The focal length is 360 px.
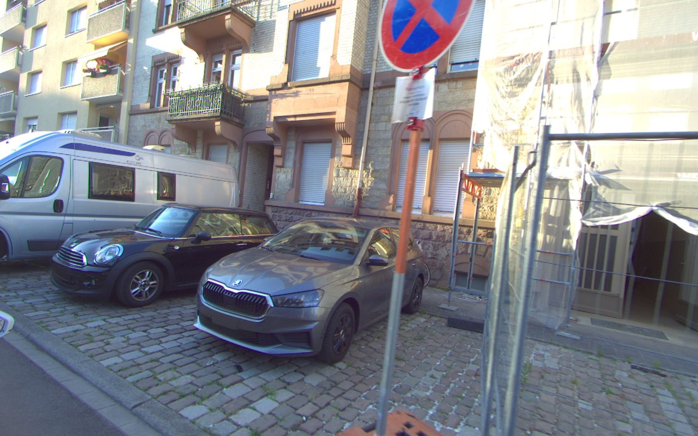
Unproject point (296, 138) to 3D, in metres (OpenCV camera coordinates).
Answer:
(-1.67, -2.65, 11.04)

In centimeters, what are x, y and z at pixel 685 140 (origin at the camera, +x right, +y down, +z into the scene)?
(136, -34, 146)

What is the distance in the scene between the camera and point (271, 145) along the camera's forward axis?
13.2 meters

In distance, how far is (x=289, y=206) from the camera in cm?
1083

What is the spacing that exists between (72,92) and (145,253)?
20079 millimetres

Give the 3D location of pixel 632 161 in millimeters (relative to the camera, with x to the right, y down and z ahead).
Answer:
(5378, -1226, 6838)

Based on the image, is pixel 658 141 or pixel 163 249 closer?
pixel 658 141

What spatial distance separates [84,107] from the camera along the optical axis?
18311mm

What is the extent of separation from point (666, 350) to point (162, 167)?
9.55 meters

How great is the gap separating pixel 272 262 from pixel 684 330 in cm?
796

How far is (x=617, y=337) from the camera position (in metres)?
5.68

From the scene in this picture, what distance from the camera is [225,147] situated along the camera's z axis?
42.8 ft

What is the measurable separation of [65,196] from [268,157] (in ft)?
24.5

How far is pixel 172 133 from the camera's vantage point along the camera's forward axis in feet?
42.5

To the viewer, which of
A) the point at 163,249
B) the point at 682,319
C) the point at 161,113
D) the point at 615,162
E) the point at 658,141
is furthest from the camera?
the point at 161,113

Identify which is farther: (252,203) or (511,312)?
(252,203)

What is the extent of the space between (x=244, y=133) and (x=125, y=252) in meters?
8.29

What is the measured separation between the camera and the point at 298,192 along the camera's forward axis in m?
11.1

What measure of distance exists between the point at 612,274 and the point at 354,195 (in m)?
6.06

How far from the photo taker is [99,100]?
17320 mm

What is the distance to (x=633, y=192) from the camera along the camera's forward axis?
6097mm

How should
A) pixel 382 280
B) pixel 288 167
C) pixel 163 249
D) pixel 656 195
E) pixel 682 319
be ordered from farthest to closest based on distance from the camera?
pixel 288 167 → pixel 682 319 → pixel 656 195 → pixel 163 249 → pixel 382 280

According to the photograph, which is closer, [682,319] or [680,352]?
[680,352]
